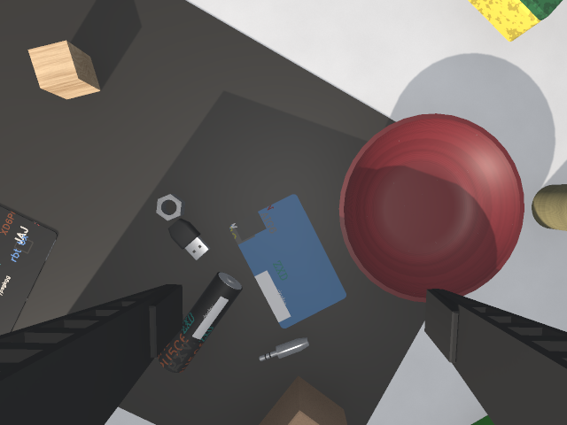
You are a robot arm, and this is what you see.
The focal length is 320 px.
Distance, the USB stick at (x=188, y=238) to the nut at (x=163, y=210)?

2.6cm.

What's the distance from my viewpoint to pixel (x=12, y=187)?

23.7cm.

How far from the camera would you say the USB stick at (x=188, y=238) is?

22.7cm.

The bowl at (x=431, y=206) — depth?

22.6cm.

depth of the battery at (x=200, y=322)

21.8cm.

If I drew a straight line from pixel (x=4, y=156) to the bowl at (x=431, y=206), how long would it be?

30.0cm.

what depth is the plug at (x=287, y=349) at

23.0cm.

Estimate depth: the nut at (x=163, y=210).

23.0cm.

